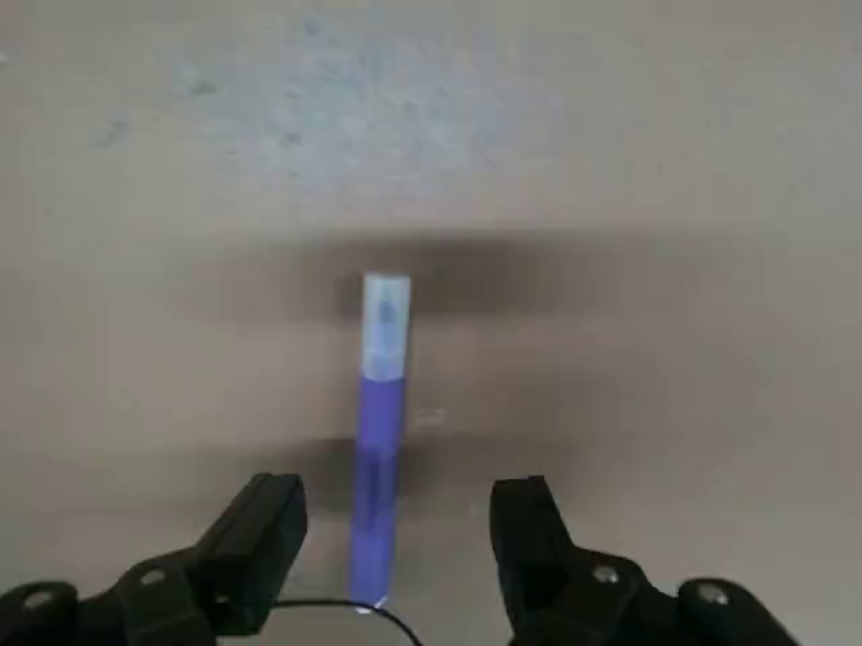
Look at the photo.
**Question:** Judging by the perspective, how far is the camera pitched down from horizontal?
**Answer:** 77°

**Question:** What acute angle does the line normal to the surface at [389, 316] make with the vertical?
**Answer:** 6°

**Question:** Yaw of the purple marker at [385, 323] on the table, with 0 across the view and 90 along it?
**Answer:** 86°

